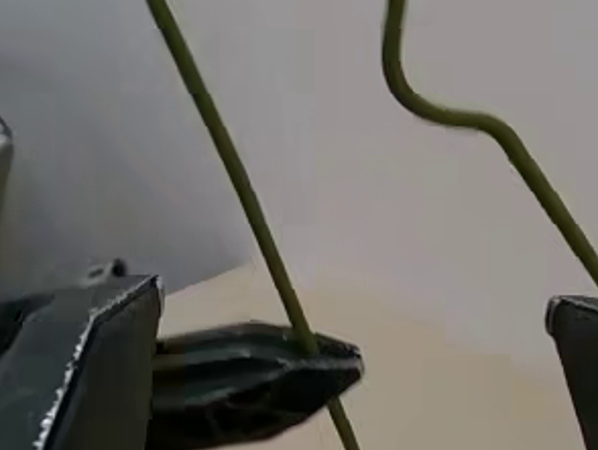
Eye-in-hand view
**Question:** Which one's further back, the surface at (x=578, y=383) or the surface at (x=60, y=408)?
**Answer:** The surface at (x=578, y=383).

**Question:** which is deeper the surface at (x=590, y=422) or the surface at (x=527, y=15)
**Answer:** The surface at (x=527, y=15).

**Question:** Tell me the distance from the viewpoint to the surface at (x=590, y=314).
**Answer:** 9.5 cm.

**Question:** What's the camera's distance to the surface at (x=92, y=381)?
**Answer:** 7.1 cm.

**Question:** Estimate how far from the lens the surface at (x=33, y=365) is.
**Answer:** 7.1 cm.

